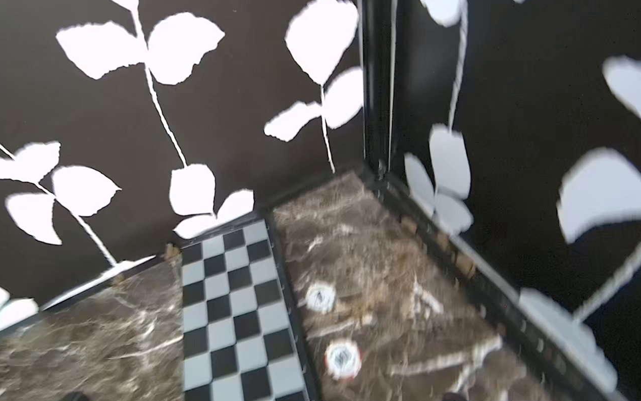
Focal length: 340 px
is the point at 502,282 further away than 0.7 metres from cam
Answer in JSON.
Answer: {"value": false}
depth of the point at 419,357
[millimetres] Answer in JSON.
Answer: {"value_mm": 361}
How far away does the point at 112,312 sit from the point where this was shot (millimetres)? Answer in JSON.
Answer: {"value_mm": 425}
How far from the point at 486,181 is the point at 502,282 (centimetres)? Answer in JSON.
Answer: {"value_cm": 10.7}
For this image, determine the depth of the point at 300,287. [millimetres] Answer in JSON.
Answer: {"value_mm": 422}
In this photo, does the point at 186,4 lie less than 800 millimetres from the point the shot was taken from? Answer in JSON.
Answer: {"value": true}
